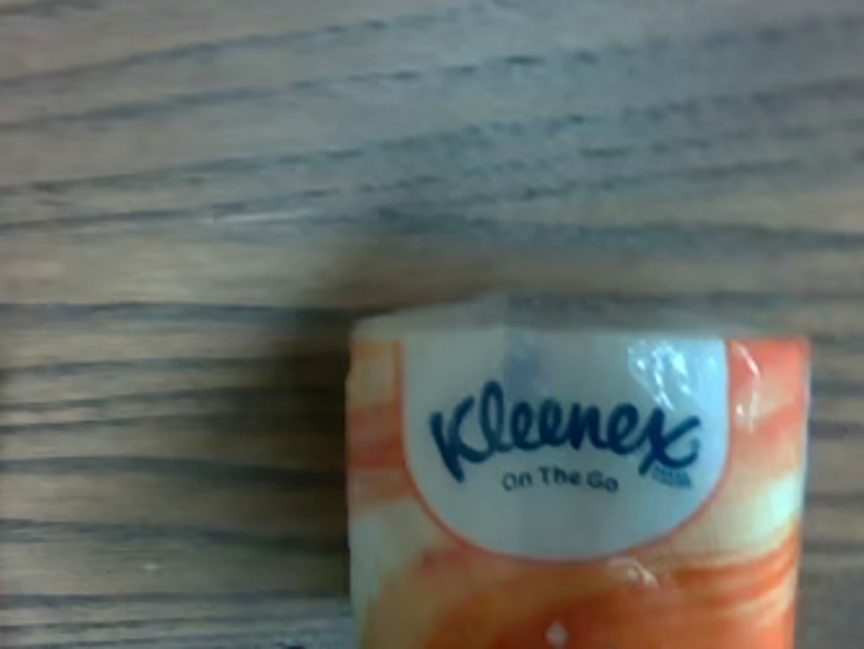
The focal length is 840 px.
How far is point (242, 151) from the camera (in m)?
0.114
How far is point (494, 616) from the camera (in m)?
0.086
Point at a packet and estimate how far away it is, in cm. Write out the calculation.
Location: (579, 447)
Edge pixels: (354, 580), (795, 580)
Size in the image = 795 - 354 = 441 px
Real size ~ 4.8 cm
Depth = focal length * real size / size in the image = 840 * 4.8 / 441 = 9.1 cm
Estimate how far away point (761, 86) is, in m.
0.112
